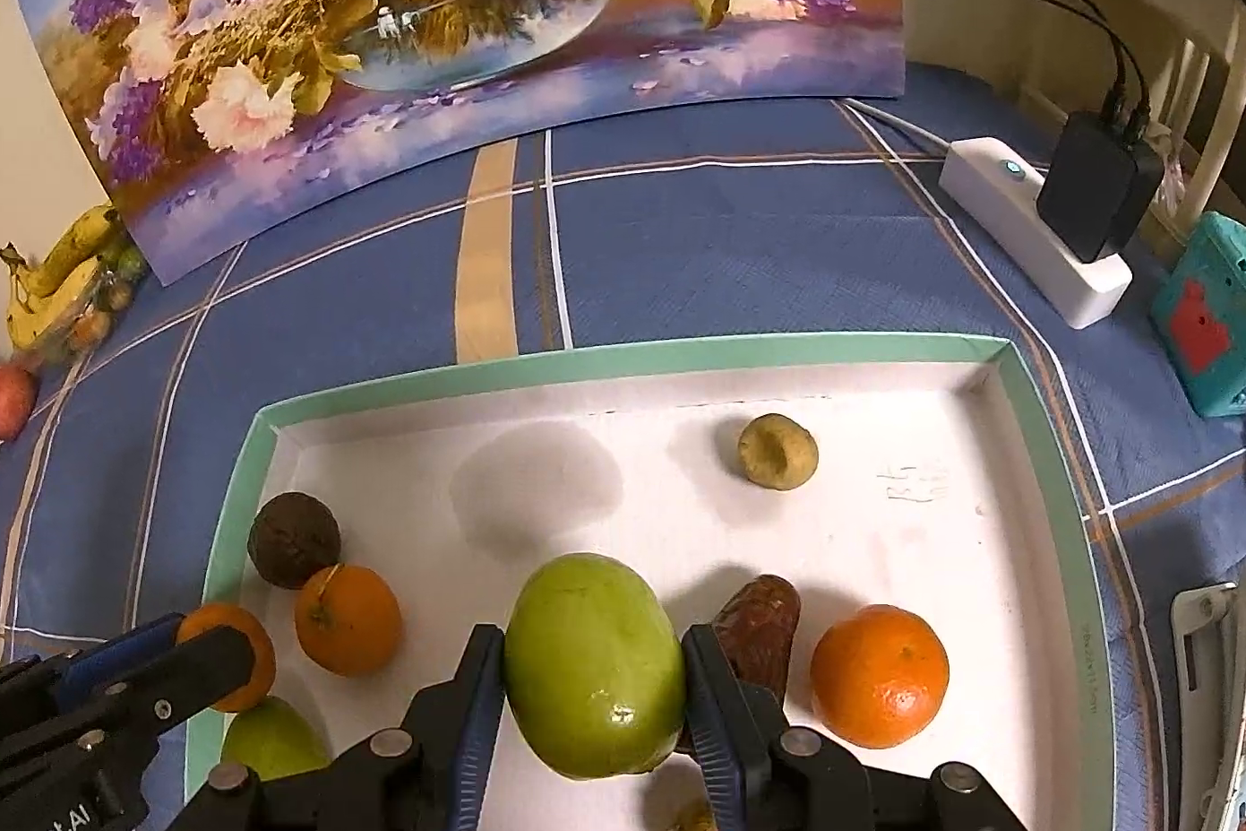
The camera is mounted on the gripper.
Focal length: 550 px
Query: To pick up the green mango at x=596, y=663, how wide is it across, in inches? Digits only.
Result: 1.3
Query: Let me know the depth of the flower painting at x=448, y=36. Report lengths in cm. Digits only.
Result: 23.2
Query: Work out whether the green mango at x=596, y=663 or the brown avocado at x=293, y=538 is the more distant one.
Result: brown avocado
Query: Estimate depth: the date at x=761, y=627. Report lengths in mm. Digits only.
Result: 133
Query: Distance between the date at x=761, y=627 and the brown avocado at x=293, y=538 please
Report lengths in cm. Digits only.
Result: 14.9
